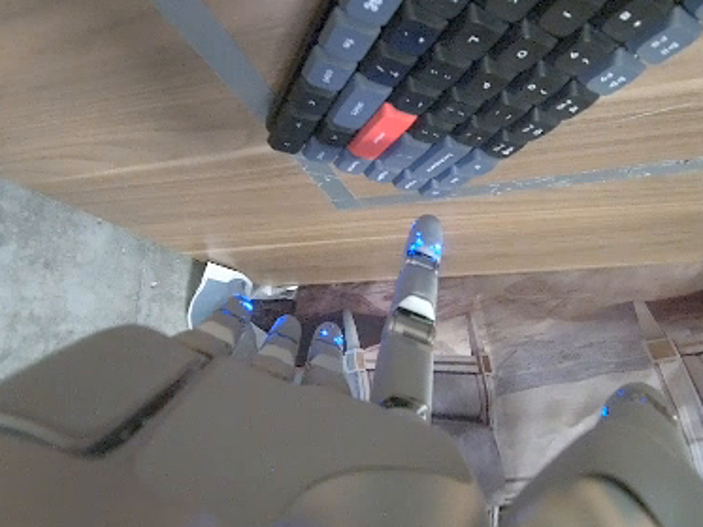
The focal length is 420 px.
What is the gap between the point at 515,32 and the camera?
0.146 meters

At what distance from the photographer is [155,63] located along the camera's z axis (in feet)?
0.646

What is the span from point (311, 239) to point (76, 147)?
0.204 meters

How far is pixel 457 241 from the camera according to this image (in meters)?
0.416

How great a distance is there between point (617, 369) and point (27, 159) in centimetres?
53.6

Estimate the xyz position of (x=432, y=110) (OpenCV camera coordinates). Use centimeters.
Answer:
(3.7, -6.3, 19.0)

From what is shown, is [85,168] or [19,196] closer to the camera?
[85,168]

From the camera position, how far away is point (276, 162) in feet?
0.908

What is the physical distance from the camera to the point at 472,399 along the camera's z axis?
484mm

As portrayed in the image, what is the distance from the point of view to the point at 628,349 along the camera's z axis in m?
0.435

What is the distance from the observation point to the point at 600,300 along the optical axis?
476mm

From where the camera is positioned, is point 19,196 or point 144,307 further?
point 144,307

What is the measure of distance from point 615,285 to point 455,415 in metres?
0.234

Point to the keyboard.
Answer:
(517, 29)

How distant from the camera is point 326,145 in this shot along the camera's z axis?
0.219 meters

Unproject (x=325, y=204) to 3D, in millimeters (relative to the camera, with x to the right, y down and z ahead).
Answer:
(-20, -42, 336)

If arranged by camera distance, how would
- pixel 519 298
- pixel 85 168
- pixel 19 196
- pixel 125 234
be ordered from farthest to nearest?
1. pixel 519 298
2. pixel 125 234
3. pixel 19 196
4. pixel 85 168

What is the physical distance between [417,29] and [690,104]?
0.159 metres
